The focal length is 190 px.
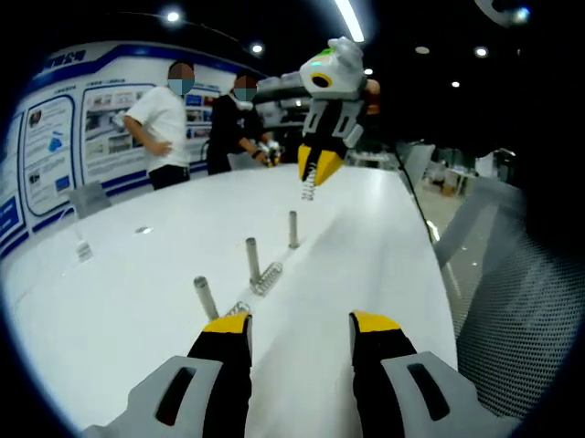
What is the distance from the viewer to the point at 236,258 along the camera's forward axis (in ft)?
0.894

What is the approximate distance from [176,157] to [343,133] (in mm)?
1199

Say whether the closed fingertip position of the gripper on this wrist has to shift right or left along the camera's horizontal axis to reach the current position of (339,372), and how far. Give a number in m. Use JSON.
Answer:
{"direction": "right", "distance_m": 0.030}

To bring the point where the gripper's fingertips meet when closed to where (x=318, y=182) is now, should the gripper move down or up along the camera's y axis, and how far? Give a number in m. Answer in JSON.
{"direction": "up", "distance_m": 0.112}

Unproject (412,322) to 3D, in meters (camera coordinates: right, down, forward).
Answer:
(0.118, 0.101, 0.154)

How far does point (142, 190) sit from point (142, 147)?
457 mm

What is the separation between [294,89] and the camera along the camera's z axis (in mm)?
2114

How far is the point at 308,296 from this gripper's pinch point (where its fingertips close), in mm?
91

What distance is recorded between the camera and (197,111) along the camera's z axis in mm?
1934

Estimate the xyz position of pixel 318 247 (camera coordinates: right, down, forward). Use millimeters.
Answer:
(34, 37, 305)

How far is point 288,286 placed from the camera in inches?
8.64

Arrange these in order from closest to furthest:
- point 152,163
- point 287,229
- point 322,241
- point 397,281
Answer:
point 397,281 < point 322,241 < point 287,229 < point 152,163

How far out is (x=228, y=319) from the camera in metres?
0.095

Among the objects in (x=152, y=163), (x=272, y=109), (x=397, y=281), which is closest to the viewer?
(x=397, y=281)

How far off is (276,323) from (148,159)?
1307mm

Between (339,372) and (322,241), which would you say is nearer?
(339,372)

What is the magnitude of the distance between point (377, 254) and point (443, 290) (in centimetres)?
12.0

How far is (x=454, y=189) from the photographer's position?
10.896ft

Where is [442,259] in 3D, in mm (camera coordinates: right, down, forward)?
(254, 62, 263)

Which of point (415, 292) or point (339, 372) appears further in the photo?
point (415, 292)

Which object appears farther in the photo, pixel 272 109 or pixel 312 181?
pixel 272 109

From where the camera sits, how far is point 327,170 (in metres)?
0.232

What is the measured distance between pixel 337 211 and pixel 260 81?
267.7 centimetres

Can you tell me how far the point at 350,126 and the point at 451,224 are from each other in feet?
0.776

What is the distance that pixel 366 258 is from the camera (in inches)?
10.66

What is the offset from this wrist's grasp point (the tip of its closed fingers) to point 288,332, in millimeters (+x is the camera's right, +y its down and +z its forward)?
(-11, 40, 41)

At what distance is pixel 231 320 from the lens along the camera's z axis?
9.4cm
